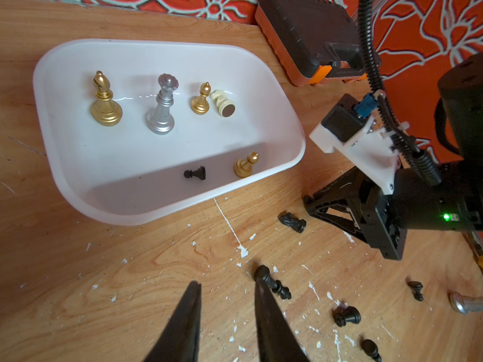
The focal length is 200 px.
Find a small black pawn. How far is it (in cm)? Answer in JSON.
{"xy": [195, 172], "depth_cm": 23.2}
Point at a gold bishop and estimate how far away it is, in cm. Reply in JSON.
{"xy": [105, 100], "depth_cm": 19.7}
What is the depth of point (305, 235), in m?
0.269
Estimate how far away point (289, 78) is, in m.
0.397
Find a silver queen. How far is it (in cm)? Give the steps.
Position in the image: (162, 106)
Opposite edges: (159, 134), (165, 73)
Size in pixels = √((165 - 159)² + (134 - 73)²) = 61 px
Physical size ≈ 6.6 cm
Depth = focal length · physical size / size in pixels = 200 · 6.6 / 61 = 21.6 cm
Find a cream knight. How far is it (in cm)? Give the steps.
Position in the image: (222, 101)
Opposite edges: (216, 89), (230, 115)
Size in pixels = √((230 - 216)² + (115 - 89)²) = 30 px
Physical size ≈ 4.3 cm
Depth = focal length · physical size / size in pixels = 200 · 4.3 / 30 = 28.7 cm
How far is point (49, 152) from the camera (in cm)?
13.5
